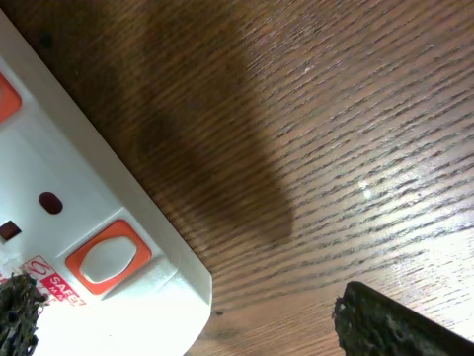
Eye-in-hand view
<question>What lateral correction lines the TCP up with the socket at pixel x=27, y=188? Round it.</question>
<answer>4 centimetres to the left.</answer>
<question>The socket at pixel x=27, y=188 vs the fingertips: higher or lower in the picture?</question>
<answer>Higher.</answer>
